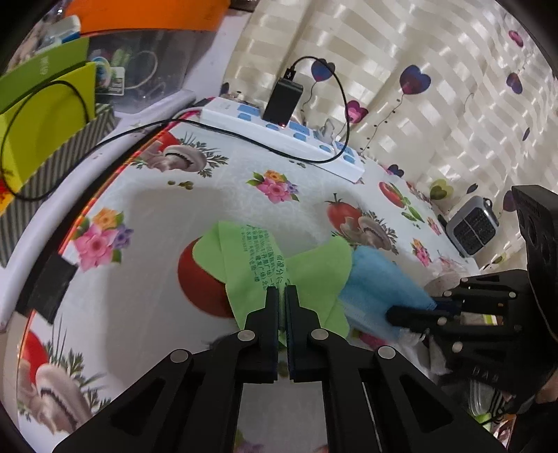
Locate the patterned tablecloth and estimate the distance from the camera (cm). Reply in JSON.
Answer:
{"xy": [146, 209], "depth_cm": 15.3}

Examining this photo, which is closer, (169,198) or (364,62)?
(169,198)

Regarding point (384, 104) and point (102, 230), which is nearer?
point (102, 230)

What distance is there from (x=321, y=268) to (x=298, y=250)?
4.9cm

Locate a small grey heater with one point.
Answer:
(470,226)

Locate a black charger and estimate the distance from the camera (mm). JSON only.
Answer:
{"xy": [283, 101], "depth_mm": 250}

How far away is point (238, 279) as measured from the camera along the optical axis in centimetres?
13.8

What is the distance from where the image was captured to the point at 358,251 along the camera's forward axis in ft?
0.528

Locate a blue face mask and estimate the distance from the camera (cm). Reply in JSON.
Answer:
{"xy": [380, 282], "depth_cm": 14.4}

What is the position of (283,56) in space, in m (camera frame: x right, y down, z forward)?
(0.008, -0.324, 0.284)

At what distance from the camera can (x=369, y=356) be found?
0.067m

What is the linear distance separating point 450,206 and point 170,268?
25.95 inches

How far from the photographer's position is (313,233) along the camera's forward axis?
0.689ft

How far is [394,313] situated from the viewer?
139mm

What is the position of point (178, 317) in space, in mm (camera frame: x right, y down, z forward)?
(-63, 51, 119)

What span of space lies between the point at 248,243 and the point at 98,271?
0.114 metres

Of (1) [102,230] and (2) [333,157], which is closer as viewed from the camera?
(1) [102,230]

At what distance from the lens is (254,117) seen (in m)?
0.272

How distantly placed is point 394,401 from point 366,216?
0.257 m

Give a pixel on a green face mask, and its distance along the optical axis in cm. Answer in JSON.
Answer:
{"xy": [265, 265], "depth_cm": 14.1}

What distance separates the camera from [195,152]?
0.218 meters

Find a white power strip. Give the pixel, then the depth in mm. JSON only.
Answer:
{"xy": [289, 135], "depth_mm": 274}

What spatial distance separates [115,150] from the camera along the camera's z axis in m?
0.181
